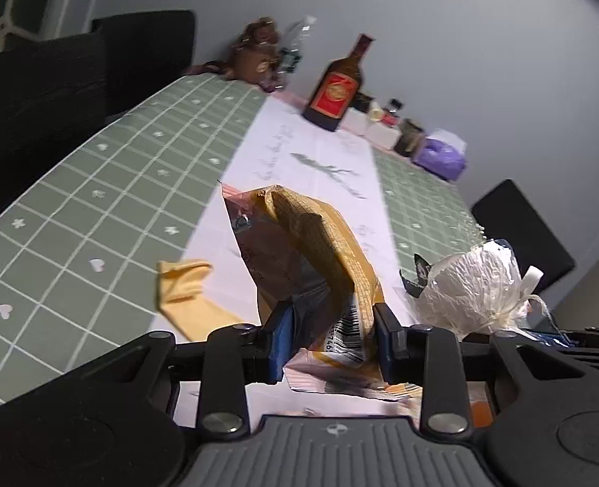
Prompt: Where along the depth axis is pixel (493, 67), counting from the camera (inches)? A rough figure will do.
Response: 37 in.

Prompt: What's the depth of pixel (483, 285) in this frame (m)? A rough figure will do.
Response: 0.22 m.

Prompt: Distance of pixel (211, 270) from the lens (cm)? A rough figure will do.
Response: 37 cm.

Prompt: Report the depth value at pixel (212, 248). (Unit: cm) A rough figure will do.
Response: 43 cm.

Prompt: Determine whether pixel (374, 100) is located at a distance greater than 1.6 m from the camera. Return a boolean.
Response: False

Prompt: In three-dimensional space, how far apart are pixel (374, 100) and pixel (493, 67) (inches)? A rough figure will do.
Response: 15 in.

